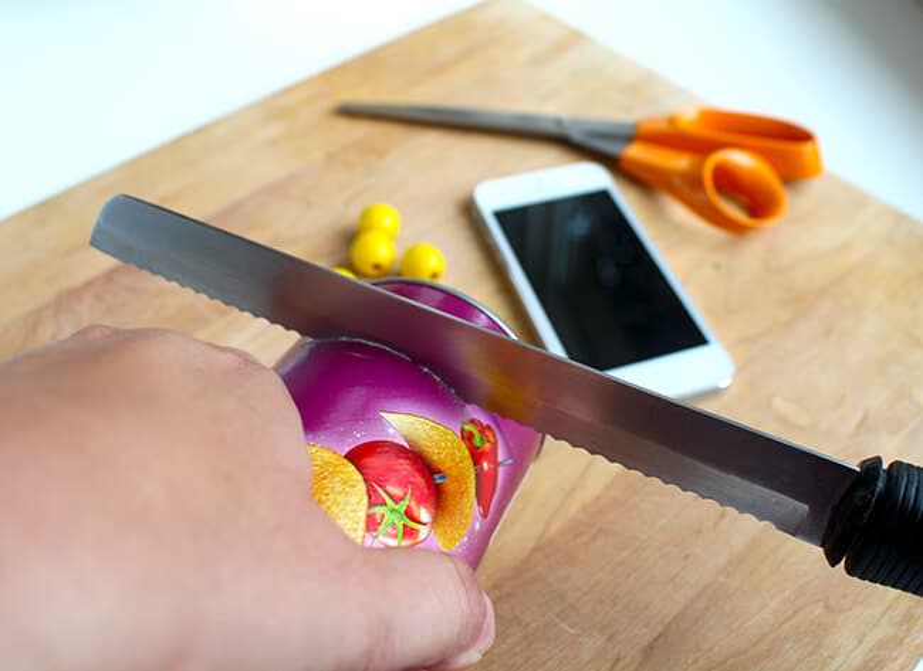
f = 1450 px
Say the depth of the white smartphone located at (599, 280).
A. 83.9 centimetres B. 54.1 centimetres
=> B.
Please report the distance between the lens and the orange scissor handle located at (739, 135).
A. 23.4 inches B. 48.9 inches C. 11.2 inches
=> A.
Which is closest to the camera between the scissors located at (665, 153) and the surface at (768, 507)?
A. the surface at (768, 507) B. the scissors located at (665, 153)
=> A.
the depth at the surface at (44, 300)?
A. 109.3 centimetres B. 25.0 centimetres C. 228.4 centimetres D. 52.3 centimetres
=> D.
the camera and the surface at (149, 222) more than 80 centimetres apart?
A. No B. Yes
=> A.
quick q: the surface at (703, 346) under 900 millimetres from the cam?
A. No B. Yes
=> B.
